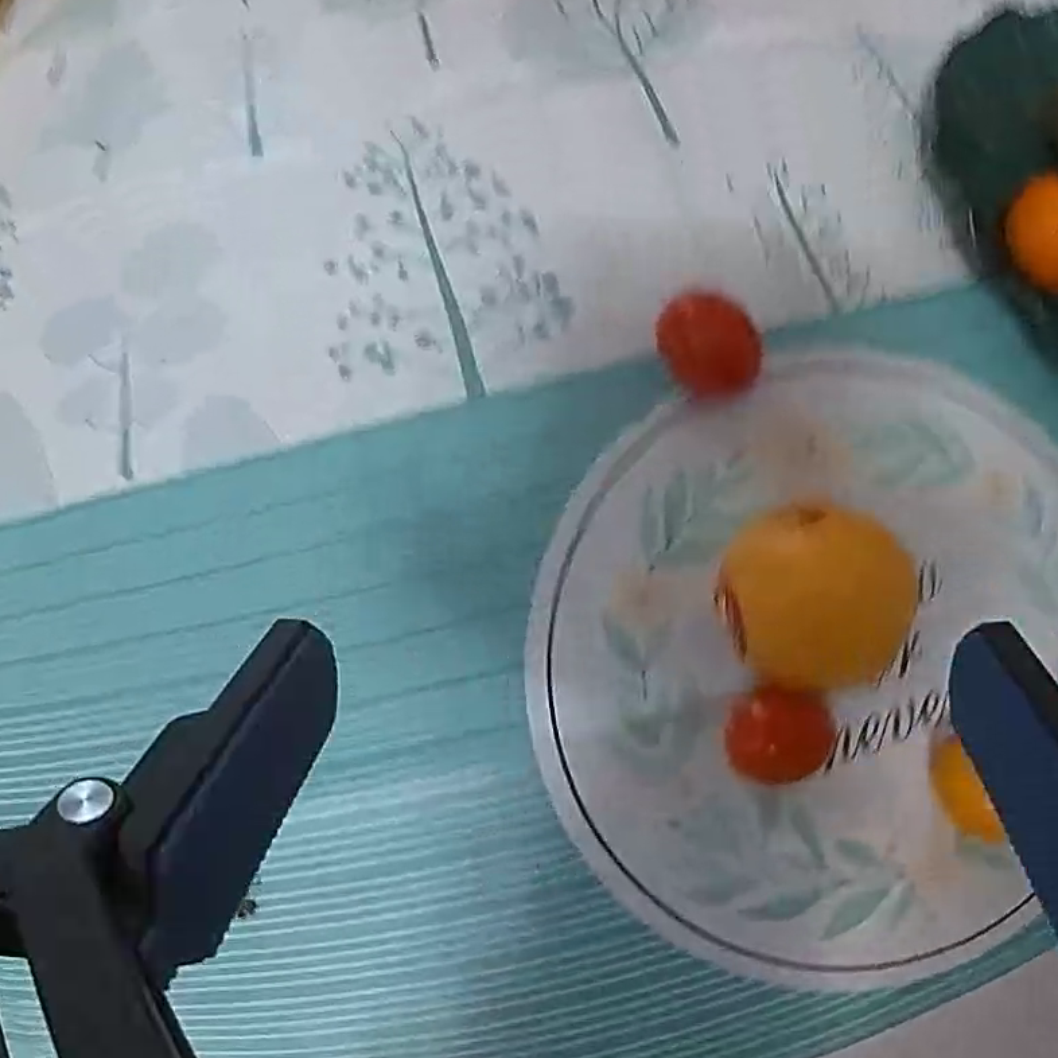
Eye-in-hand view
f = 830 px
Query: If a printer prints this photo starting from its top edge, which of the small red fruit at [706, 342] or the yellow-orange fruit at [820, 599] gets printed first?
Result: the small red fruit
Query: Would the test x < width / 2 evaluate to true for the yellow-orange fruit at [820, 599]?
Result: no
